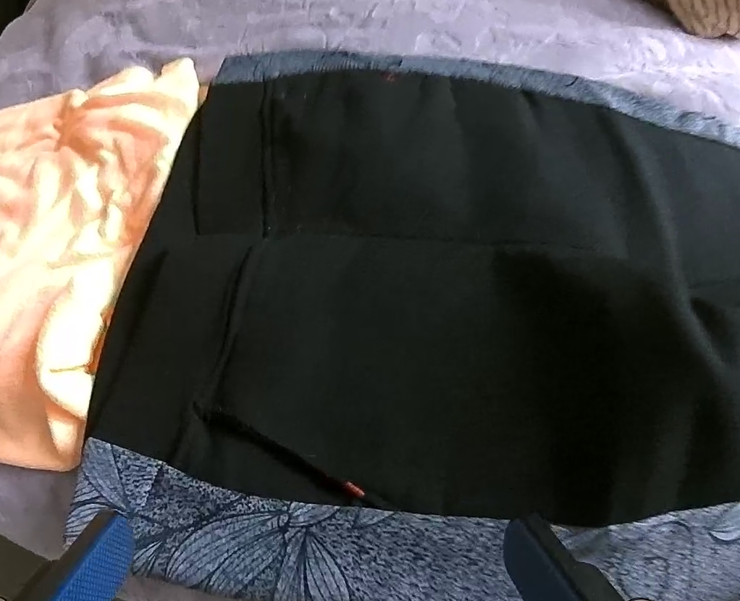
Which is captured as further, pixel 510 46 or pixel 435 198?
pixel 510 46

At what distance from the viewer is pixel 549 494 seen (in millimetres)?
179

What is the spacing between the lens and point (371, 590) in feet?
0.53

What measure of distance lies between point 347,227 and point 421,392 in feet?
0.33

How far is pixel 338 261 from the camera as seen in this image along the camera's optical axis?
23.3 cm

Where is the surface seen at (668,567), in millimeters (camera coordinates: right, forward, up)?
(162, 163, -125)

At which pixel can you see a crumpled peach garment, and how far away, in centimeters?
(2, 266), 25.3 centimeters

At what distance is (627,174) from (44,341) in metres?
0.38

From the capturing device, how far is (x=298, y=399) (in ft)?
0.67

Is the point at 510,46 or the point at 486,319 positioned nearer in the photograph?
the point at 486,319

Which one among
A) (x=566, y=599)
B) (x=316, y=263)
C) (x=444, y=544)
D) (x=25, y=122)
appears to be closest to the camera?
(x=566, y=599)

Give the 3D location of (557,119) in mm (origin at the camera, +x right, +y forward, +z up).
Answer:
(139, 292, 137)

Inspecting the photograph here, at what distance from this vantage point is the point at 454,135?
0.913ft

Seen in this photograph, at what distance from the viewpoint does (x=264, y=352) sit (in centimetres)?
21.1

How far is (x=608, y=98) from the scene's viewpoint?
30.9cm

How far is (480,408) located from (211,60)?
369 millimetres

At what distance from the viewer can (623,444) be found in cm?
17.8

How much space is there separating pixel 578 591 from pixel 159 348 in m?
0.21

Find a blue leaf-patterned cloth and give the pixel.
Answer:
(313, 549)
